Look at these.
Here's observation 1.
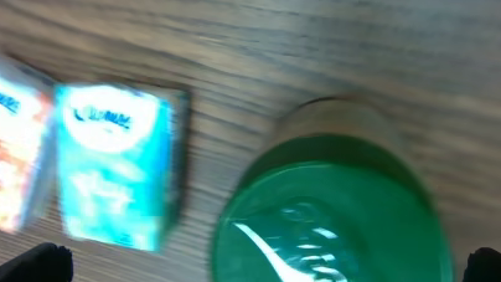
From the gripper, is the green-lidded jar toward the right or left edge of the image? Right
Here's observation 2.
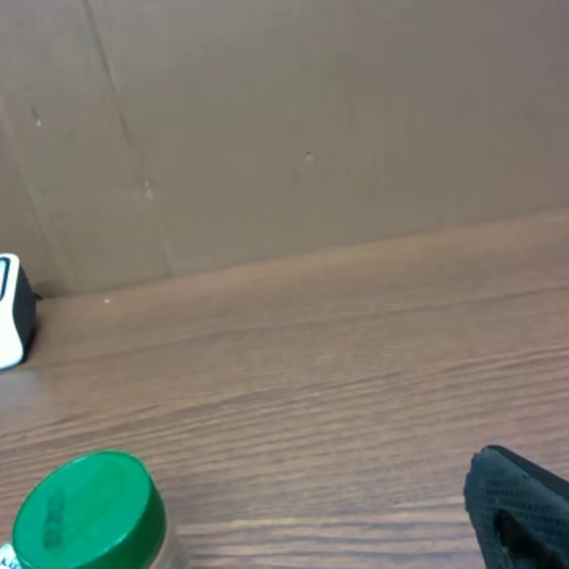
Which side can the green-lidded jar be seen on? Left
